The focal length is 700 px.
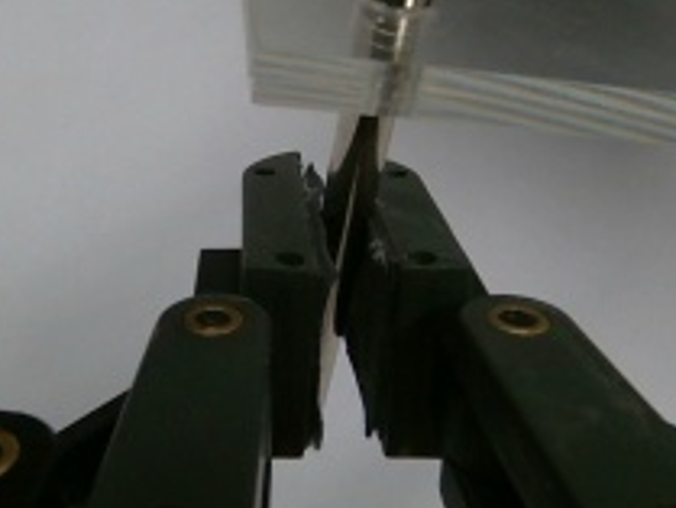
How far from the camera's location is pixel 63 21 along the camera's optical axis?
202 mm

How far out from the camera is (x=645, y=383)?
0.189 metres

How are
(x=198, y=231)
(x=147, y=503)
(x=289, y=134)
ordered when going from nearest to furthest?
(x=147, y=503), (x=198, y=231), (x=289, y=134)

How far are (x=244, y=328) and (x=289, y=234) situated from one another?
20 mm

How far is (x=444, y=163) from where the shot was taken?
0.210 metres

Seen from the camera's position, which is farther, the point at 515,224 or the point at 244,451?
the point at 515,224

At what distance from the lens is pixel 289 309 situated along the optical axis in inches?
3.17

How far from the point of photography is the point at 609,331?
0.640 feet

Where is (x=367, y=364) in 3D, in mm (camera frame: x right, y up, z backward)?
(3, -14, -89)

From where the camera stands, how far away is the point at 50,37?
198 mm

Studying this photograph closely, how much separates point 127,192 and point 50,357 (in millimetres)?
48

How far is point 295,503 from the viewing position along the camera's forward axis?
151 mm

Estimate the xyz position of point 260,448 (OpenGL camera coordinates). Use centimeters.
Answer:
(-0.6, -1.5, -5.7)

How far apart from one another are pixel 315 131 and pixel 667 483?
16.1 centimetres

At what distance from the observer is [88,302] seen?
6.36 inches

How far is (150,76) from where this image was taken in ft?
0.657

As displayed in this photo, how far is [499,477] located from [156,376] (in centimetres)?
3.5

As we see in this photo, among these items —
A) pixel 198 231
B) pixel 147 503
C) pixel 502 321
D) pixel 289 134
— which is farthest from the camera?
pixel 289 134

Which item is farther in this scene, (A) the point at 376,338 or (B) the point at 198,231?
(B) the point at 198,231

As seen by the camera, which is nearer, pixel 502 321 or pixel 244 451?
pixel 244 451

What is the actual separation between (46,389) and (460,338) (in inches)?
4.26

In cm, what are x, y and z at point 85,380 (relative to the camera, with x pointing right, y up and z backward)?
(-5.6, -2.8, -15.2)
